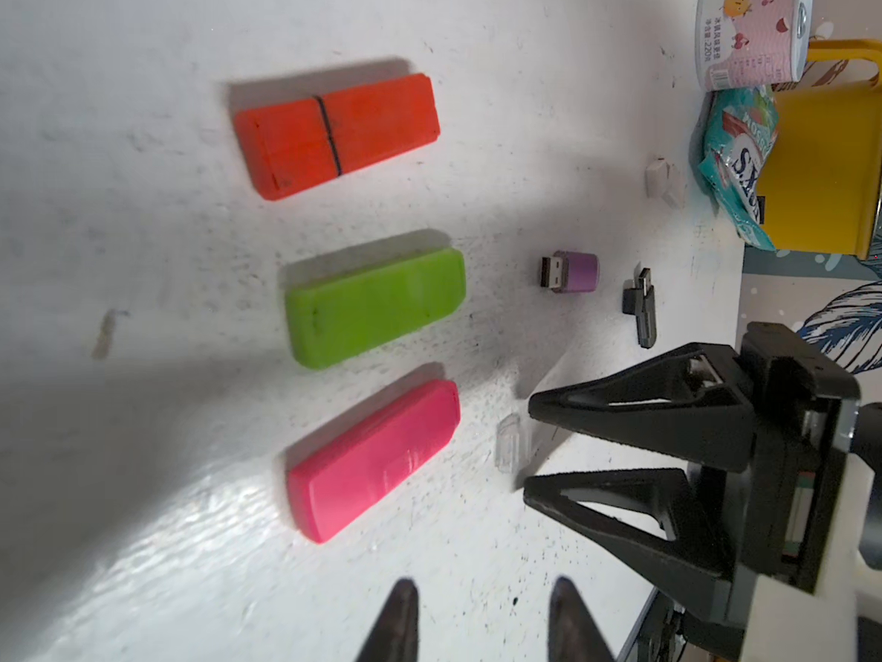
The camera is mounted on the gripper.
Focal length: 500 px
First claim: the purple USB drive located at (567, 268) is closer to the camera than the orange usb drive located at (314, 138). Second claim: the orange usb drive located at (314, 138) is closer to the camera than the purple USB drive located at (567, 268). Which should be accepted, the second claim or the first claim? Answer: the second claim
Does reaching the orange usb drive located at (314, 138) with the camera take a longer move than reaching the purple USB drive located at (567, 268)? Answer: no
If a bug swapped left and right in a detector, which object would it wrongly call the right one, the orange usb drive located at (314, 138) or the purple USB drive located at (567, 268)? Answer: the orange usb drive
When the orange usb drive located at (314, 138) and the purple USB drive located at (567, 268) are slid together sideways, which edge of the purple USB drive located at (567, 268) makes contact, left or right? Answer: left
